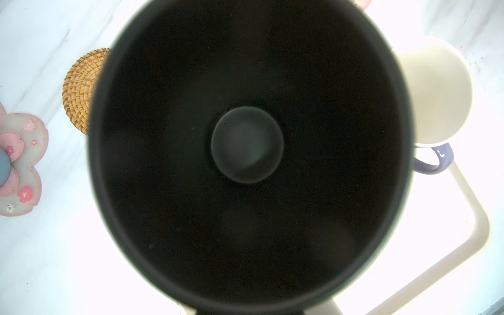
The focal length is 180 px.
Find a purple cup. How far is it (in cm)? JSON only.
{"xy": [436, 92], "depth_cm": 17.0}
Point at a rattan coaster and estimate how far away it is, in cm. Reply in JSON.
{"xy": [77, 90], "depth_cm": 22.0}
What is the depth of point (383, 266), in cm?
23.0
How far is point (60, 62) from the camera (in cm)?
22.6
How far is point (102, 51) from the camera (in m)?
0.223
